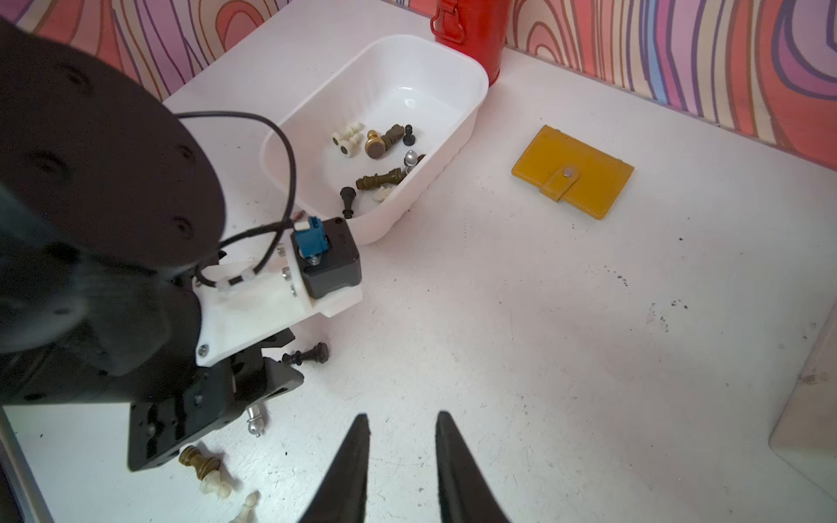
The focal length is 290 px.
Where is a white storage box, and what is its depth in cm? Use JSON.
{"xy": [408, 80], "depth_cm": 40.8}
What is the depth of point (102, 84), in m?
0.078
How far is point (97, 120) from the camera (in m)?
0.074
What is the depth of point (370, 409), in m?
0.263
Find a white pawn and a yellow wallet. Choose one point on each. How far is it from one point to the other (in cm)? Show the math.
White pawn: pixel (353, 127), depth ≈ 39.3 cm
Yellow wallet: pixel (576, 175), depth ≈ 31.7 cm
Offset in the image plane ≈ 26.8 cm
Depth offset = 39.3 - 31.7 = 7.6 cm
Total distance = sqrt(offset in the image plane^2 + depth offset^2) = sqrt(26.8^2 + 7.6^2) = 27.9 cm
